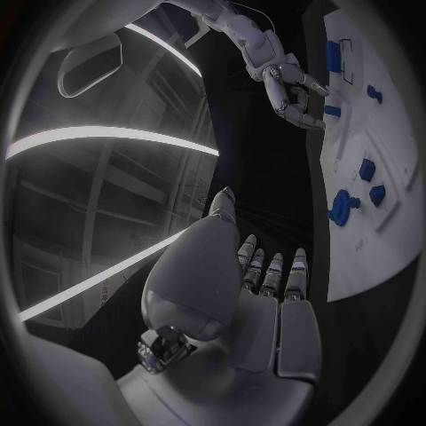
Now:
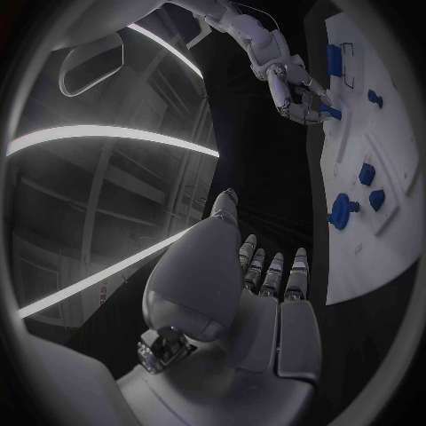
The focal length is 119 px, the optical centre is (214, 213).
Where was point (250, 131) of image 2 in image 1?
[250, 129]
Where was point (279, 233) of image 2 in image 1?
[279, 231]
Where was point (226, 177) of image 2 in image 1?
[226, 176]
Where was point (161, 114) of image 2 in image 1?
[161, 113]
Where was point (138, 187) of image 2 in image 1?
[137, 187]
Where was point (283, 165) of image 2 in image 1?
[283, 163]
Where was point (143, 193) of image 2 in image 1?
[143, 193]
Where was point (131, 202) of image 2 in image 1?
[131, 202]
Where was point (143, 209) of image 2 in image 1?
[143, 208]
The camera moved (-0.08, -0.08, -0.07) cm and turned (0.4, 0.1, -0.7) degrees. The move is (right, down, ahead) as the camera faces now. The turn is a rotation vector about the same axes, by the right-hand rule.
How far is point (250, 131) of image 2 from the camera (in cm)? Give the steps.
In image 1: (250, 129)
Lens distortion: too large to triangulate
Estimated depth ≈ 129.4 cm
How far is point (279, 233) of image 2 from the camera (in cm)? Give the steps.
In image 1: (279, 231)
Lens distortion: too large to triangulate
Estimated depth ≈ 107.2 cm
